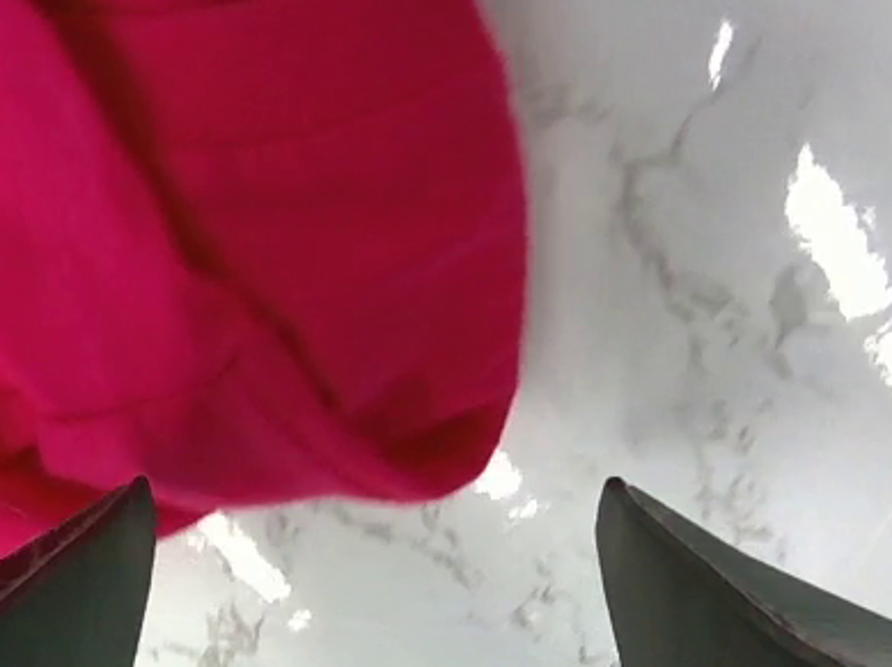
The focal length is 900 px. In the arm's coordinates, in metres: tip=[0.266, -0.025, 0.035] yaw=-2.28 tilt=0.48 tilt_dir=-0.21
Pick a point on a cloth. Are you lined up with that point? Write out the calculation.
Cloth: pixel (92, 168)
Where the gripper would land: (390, 471)
Offset right in the image ≈ -0.053 m
Offset up in the image ≈ 0.051 m
Image right, in the arm's axes = (cos(yaw), sin(yaw)) = (cos(-2.28), sin(-2.28)) = (-0.651, -0.759)
Image up, in the arm's axes = (-sin(yaw), cos(yaw)) = (0.759, -0.651)
Move = offset right * image right + offset up * image up = -0.053 * (-0.651, -0.759) + 0.051 * (0.759, -0.651) = (0.073, 0.007) m
Goal = tip + move = (0.266, -0.025) + (0.073, 0.007) = (0.339, -0.018) m
Length of the move = sqrt(0.073^2 + 0.007^2) = 0.073 m
Lined up (within 0.02 m)? 0.073 >= 0.02, so no
